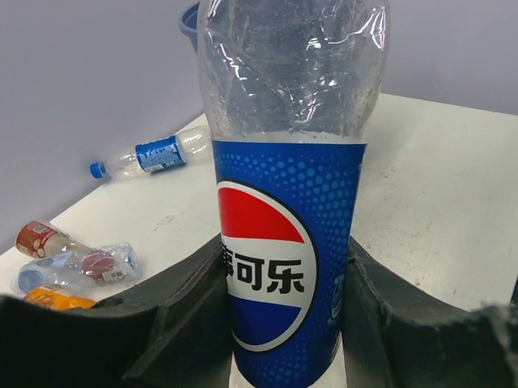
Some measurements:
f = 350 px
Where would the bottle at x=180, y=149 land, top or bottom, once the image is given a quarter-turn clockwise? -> top
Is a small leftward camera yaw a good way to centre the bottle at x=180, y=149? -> yes
